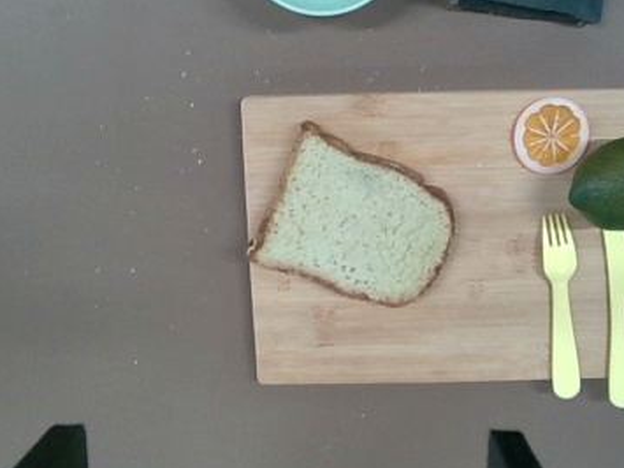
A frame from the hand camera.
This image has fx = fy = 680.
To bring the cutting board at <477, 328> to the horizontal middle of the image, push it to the left.
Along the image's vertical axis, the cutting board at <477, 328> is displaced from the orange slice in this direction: down.
